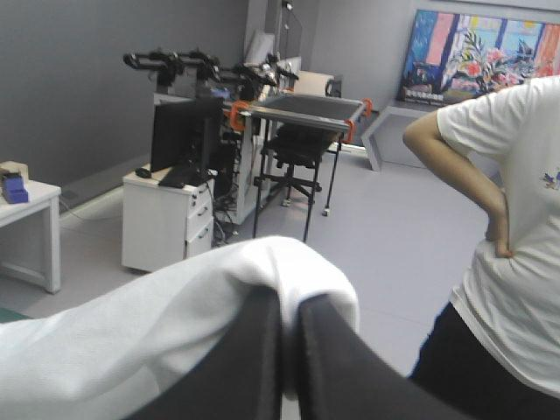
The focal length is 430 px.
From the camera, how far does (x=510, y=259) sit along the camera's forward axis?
2.983ft

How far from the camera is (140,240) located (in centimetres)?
245.2

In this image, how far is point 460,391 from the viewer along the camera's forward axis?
1001mm

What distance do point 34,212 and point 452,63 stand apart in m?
3.762

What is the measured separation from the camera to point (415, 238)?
11.322 feet

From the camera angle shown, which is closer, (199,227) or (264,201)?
(199,227)

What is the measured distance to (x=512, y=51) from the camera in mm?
4020

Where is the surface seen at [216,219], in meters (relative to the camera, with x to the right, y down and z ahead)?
(-0.436, 0.205, 3.001)

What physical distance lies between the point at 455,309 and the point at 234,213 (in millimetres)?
2237

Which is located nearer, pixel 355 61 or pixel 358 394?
pixel 358 394

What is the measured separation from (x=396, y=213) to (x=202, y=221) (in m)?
2.006

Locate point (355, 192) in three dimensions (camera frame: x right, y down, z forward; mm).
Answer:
(752, 32, 4250)

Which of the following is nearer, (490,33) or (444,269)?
(444,269)

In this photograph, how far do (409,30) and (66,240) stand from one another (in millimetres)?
3487

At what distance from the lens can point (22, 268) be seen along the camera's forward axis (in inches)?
91.43

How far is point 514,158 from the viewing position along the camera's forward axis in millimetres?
890

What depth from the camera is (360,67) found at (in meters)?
4.364

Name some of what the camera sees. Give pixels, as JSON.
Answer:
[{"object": "T-shirt", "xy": [132, 342]}]
